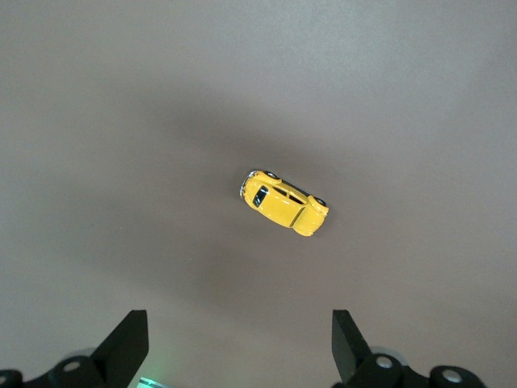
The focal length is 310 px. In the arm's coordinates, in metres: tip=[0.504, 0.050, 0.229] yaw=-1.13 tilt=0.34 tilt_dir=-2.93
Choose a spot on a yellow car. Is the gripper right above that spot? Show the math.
Yellow car: at (289, 206)
Going straight down, the gripper lands at: (266, 173)
Offset right in the image ≈ 0.027 m
Offset up in the image ≈ -0.032 m
Image right, in the arm's axes = (cos(yaw), sin(yaw)) = (cos(-1.13), sin(-1.13)) = (0.427, -0.904)
Image up, in the arm's axes = (-sin(yaw), cos(yaw)) = (0.904, 0.427)
Move = offset right × image right + offset up × image up = 0.027 × (0.427, -0.904) + (-0.032) × (0.904, 0.427) = (-0.017, -0.038) m
Goal = tip + move = (0.504, 0.050) + (-0.017, -0.038) = (0.487, 0.012) m
Distance to move = √((-0.017)² + (-0.038)²) = 0.042 m
Lined up (within 0.02 m)? 0.042 ≥ 0.02, so no
